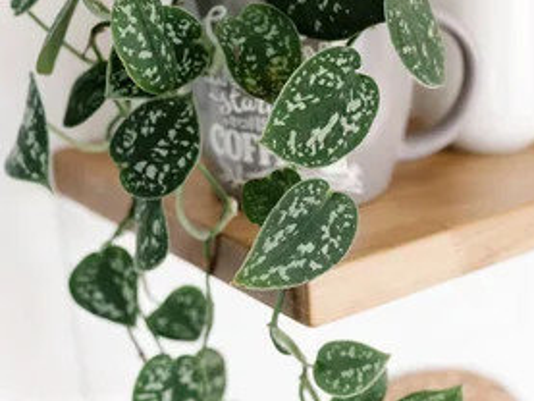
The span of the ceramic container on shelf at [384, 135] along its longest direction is 0.130 m.
